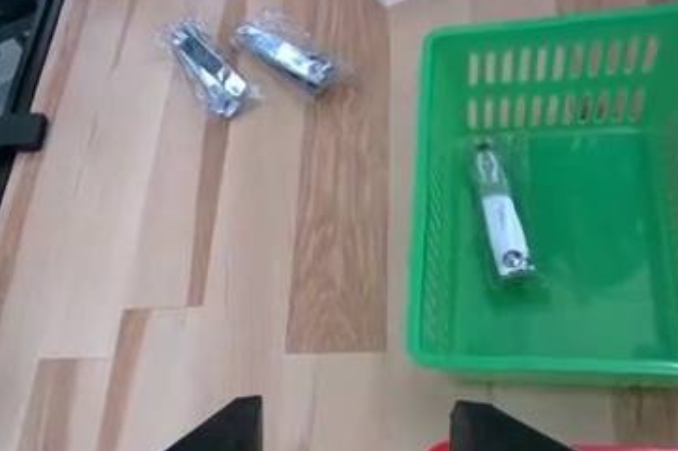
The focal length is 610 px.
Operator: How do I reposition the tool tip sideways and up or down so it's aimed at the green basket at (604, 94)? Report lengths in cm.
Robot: 12.5 centimeters right and 5.4 centimeters up
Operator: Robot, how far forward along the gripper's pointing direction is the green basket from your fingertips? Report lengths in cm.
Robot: Roughly 18.9 centimeters
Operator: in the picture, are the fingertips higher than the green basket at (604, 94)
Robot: No
